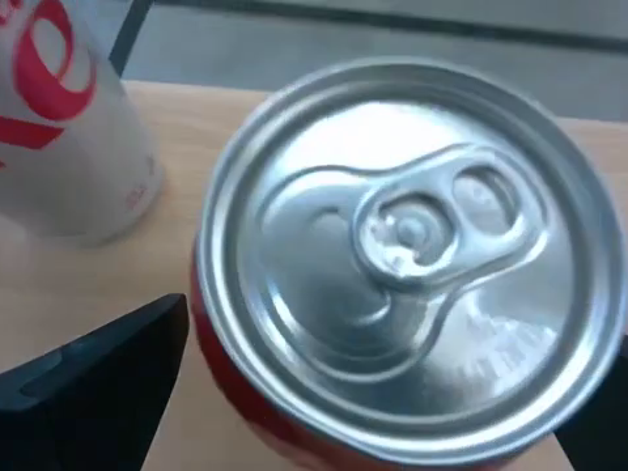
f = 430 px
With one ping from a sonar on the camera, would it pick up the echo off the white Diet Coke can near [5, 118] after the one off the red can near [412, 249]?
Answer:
Yes
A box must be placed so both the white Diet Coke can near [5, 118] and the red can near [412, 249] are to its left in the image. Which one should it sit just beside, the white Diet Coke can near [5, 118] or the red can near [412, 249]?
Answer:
The red can
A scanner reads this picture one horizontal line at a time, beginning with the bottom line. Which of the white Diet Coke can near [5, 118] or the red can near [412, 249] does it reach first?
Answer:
The red can
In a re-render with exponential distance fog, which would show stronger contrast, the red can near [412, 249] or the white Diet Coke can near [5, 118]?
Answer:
The red can
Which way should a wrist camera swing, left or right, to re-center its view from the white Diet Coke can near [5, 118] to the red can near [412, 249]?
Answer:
Right
